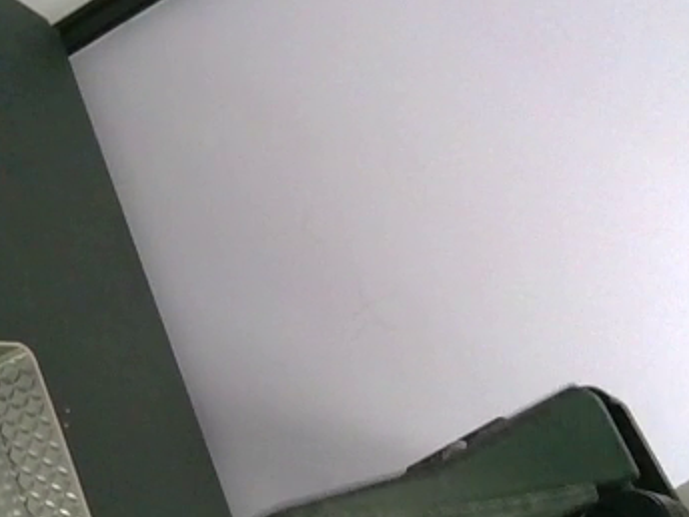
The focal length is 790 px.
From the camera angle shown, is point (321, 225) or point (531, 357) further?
point (321, 225)

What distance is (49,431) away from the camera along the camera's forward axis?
0.485 meters

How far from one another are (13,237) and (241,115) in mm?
330

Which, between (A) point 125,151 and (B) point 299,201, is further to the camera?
(A) point 125,151

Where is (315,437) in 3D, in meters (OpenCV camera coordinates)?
(-0.030, 0.185, 0.802)

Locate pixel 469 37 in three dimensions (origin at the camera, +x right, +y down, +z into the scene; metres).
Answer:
(0.121, -0.216, 0.824)

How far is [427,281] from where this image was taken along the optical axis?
2.625 feet

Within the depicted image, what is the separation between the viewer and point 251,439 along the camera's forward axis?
816 mm

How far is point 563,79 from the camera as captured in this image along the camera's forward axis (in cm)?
79.8

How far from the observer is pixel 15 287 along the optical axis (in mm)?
584

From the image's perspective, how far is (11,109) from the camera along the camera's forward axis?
0.697 m

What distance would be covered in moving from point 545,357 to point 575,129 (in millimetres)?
218

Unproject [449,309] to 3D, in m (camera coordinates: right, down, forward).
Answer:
(0.102, 0.052, 0.791)

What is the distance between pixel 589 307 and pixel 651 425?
4.75 inches

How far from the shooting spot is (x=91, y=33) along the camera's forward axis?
0.912 meters

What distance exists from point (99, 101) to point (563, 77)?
0.505m

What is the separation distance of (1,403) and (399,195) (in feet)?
1.500

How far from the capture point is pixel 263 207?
0.848 m

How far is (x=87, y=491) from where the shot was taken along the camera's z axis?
1.839ft

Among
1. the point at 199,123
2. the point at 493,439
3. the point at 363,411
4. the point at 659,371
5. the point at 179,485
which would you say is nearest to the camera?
the point at 493,439

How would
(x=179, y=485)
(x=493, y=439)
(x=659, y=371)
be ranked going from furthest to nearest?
(x=659, y=371) → (x=179, y=485) → (x=493, y=439)

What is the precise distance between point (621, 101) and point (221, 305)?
0.439 meters
